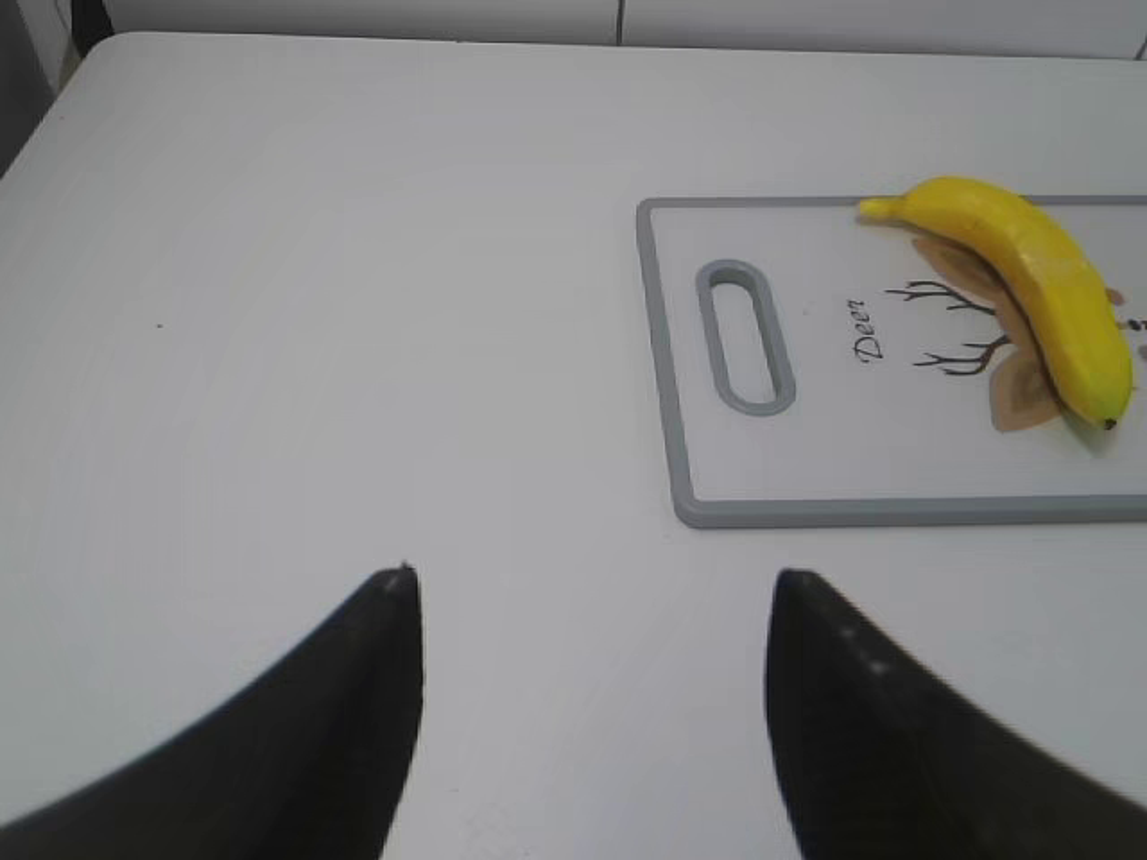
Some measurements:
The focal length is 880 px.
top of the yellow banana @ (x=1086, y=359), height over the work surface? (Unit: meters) 0.038 m
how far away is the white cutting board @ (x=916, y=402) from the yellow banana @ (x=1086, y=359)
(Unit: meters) 0.077 m
